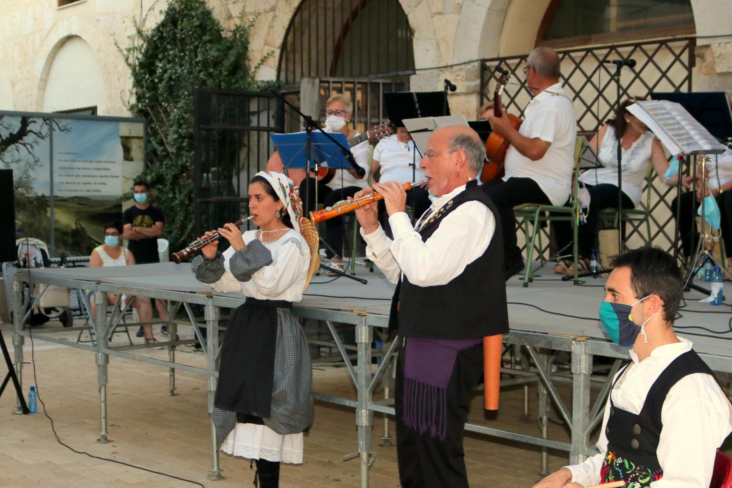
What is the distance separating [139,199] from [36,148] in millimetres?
2677

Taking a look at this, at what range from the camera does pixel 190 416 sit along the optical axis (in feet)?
26.0

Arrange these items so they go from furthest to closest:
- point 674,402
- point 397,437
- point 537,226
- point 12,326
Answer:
point 12,326 → point 537,226 → point 397,437 → point 674,402

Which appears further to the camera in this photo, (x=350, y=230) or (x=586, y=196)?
(x=350, y=230)

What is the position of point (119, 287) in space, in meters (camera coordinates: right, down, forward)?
(-1.62, 0.29, 6.68)

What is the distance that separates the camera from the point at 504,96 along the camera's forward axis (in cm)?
1102

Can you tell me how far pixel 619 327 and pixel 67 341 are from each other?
5244 mm

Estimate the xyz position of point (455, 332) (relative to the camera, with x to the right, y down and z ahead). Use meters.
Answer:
(0.36, 0.35, 3.98)

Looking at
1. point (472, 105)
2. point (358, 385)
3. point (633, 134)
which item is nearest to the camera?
point (358, 385)

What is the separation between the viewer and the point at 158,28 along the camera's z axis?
1472 centimetres

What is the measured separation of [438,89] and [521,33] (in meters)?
1.08

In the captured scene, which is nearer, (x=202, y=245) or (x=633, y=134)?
(x=202, y=245)

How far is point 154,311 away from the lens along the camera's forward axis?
1238cm

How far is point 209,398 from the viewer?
620cm

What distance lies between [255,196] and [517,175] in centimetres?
215

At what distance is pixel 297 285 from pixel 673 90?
563cm

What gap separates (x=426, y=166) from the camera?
411cm

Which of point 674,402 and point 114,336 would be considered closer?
point 674,402

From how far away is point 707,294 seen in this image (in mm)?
5890

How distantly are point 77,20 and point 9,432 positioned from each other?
11.2m

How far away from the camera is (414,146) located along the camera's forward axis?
775 cm

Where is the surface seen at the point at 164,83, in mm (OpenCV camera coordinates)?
(-2873, -2292, 14593)

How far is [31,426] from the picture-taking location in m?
7.60
